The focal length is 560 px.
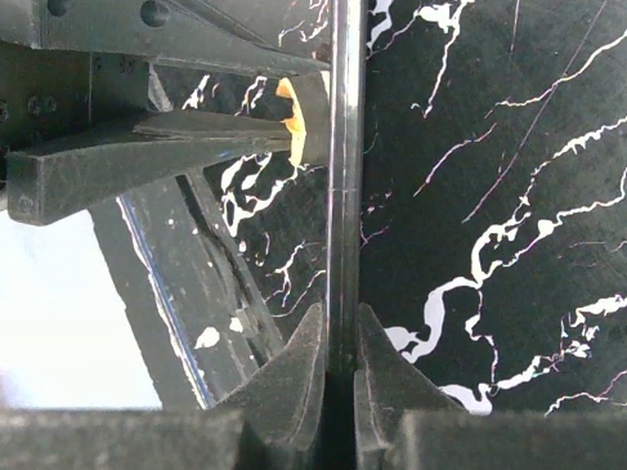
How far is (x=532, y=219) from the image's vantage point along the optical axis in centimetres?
23.9

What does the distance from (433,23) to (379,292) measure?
0.451 feet

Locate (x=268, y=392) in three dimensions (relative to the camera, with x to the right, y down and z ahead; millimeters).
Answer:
(-7, 24, 86)

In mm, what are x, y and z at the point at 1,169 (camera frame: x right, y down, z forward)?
(-88, -19, 163)

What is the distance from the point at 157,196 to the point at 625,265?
0.327 meters

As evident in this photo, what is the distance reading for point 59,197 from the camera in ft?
0.552

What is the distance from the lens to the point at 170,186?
41.9 cm

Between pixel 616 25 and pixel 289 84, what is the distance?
0.130 m

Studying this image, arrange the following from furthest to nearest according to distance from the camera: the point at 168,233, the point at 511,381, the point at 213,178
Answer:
the point at 168,233 → the point at 213,178 → the point at 511,381

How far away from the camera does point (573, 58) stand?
0.223m

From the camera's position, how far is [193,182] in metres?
0.400

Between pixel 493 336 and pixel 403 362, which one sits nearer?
pixel 403 362

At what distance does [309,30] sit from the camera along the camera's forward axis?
317 millimetres

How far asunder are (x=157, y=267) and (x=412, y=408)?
38.2 centimetres

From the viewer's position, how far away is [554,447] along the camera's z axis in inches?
1.27

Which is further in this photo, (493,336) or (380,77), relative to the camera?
(380,77)

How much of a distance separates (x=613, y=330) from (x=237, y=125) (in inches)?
6.77

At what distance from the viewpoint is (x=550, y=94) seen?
230 mm

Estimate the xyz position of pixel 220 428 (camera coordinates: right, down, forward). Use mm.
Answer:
(-6, 12, 36)

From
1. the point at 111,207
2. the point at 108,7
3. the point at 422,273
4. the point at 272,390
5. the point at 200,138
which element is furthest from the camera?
the point at 111,207

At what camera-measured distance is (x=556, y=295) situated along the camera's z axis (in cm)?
23.3

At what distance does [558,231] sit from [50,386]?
53.3 centimetres

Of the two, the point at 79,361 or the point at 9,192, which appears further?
the point at 79,361
